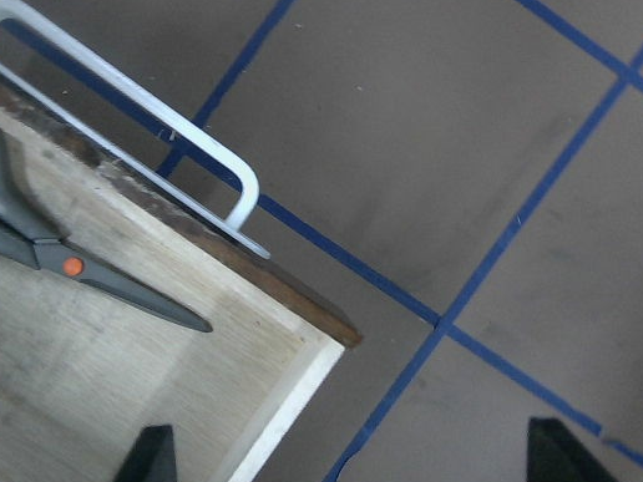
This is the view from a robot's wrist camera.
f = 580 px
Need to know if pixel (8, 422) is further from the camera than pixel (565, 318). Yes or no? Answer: no
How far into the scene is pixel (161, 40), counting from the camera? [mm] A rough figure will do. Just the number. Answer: 424
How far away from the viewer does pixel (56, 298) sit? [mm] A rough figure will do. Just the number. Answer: 313
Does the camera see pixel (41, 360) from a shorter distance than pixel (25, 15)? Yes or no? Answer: no
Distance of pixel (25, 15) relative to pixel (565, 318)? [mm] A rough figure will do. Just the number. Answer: 417
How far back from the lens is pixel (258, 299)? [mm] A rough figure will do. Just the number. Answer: 282
